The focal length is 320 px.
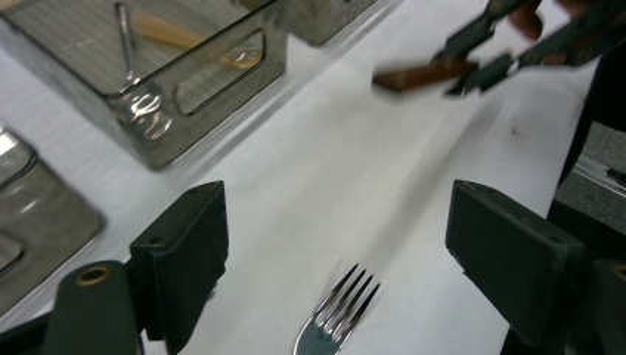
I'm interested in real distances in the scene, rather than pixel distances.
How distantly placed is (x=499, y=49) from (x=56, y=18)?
1.463 ft

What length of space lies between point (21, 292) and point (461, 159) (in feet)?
1.00

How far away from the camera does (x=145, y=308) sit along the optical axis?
0.218ft

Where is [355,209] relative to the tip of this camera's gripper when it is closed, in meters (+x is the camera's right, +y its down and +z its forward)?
(0.021, 0.015, 0.116)

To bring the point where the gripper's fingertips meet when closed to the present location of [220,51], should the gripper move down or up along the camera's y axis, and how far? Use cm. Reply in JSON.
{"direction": "up", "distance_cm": 8.9}

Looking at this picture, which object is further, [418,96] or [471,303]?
[418,96]

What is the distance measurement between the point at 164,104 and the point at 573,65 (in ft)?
0.75

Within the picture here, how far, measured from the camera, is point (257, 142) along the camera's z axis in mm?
252

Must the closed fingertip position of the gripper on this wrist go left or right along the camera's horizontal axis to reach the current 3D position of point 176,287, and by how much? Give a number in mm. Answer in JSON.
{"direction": "left", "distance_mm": 38}

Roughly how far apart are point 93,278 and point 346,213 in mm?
177

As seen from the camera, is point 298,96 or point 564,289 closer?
point 564,289

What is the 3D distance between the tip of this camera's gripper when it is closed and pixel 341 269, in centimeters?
10.7

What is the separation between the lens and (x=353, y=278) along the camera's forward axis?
8.04 inches

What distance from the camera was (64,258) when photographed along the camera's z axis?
0.19 m

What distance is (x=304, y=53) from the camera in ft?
1.02

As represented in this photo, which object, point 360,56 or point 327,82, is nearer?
point 327,82

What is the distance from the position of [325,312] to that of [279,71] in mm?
201

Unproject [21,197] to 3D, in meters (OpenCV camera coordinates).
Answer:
(-0.134, 0.009, 0.146)

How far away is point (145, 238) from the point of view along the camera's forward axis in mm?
67

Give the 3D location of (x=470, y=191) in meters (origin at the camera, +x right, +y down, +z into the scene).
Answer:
(0.044, 0.004, 0.090)

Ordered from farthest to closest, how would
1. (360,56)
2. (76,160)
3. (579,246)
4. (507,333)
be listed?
(360,56)
(76,160)
(507,333)
(579,246)

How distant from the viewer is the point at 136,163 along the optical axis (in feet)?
0.77

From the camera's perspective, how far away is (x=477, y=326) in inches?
7.69

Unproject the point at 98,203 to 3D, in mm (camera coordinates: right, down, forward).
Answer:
(-145, 17, 215)

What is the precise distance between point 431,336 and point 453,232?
124mm

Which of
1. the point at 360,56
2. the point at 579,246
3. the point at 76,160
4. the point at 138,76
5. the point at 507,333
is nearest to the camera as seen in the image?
the point at 579,246

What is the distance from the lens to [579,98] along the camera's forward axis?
313mm
